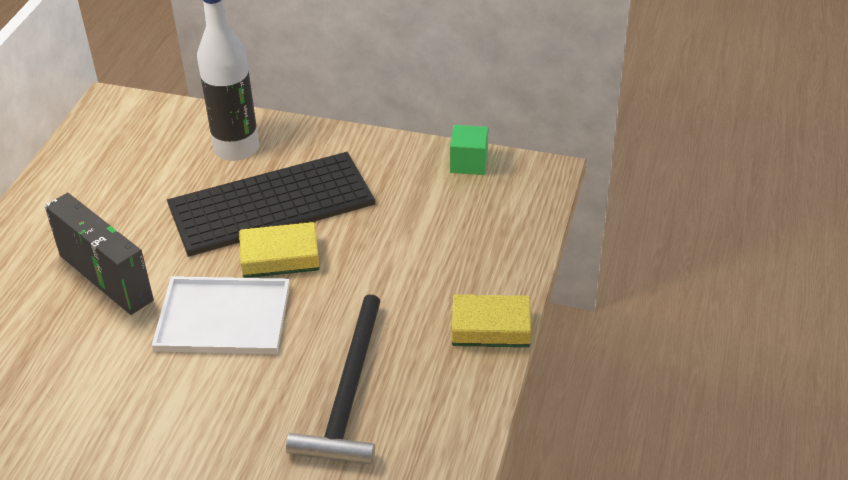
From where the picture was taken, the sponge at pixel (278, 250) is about 1.78 meters away.
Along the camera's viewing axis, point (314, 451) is 1.53 meters out.
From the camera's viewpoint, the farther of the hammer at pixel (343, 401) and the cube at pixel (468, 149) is the cube.
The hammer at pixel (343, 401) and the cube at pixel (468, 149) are 0.52 meters apart.
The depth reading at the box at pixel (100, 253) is 1.69 meters.
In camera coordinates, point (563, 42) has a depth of 2.25 meters.
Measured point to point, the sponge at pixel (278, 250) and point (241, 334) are 0.15 meters apart.
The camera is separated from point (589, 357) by 2.61 meters.
